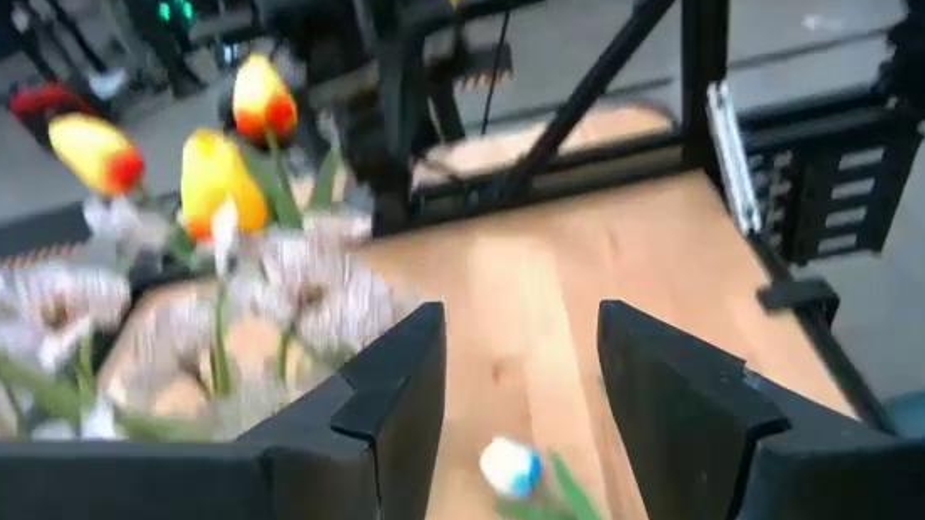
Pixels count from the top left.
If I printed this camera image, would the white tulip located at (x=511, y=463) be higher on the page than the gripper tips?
No.
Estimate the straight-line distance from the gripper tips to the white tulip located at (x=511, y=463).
12.9 inches away.
